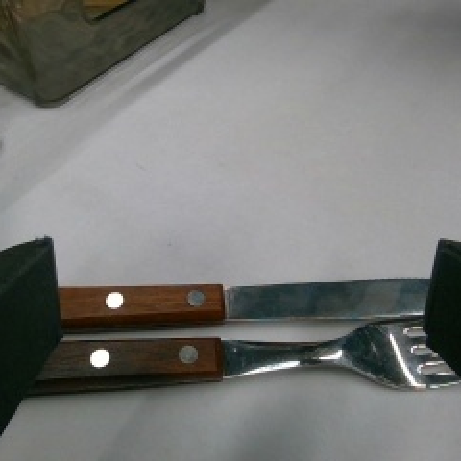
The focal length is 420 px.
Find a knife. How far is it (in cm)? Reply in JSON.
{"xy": [98, 308], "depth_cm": 13.8}
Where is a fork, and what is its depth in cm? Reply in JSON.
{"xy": [383, 350], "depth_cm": 13.8}
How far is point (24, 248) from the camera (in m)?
0.086
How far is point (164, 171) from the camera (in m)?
0.193
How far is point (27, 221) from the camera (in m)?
0.171
